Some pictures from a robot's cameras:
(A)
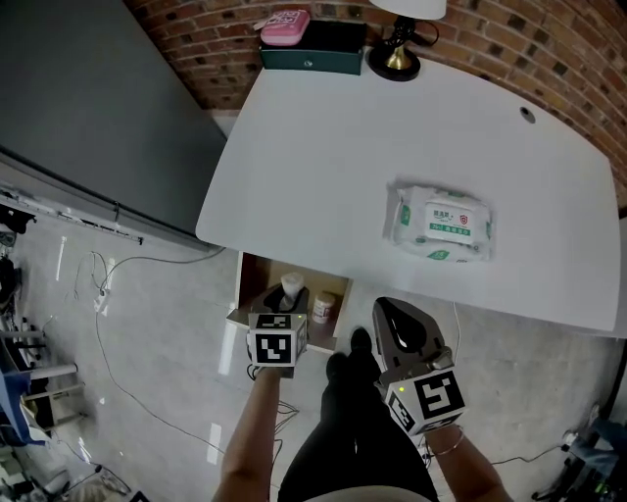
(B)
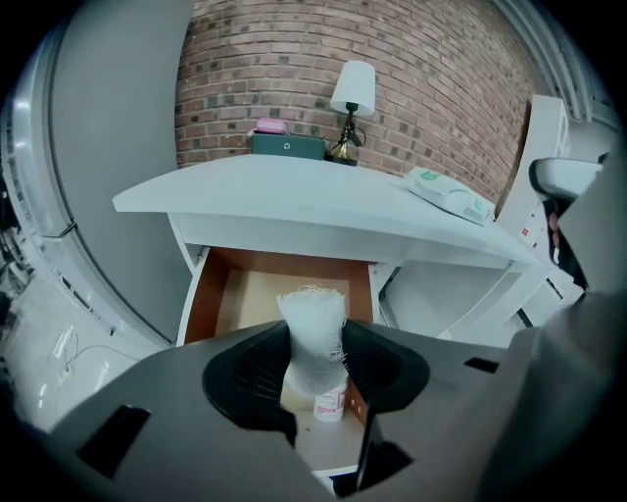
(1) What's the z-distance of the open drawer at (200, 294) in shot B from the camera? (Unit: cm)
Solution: 19.6
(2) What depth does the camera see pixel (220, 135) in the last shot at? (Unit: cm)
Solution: 48.8
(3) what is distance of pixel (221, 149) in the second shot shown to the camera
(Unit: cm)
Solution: 52.5
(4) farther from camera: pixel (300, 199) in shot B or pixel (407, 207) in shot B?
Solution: pixel (407, 207) in shot B
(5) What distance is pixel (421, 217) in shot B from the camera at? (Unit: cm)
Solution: 13.2
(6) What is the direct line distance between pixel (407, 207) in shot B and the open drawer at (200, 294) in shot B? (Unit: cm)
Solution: 31.4
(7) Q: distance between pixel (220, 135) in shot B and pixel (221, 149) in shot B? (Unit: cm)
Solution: 6.2
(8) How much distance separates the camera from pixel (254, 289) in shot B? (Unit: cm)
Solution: 30.9
